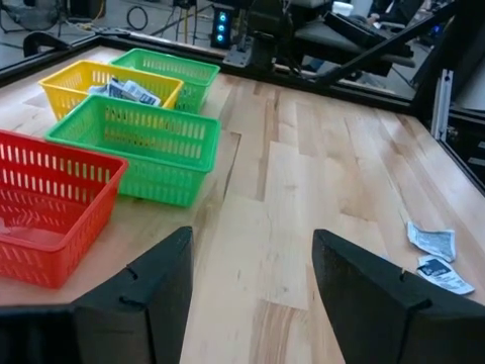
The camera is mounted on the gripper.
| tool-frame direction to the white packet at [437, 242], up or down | Down. |
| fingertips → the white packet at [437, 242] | 13.8 inches. |
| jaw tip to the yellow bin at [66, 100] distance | 15.5 inches. |
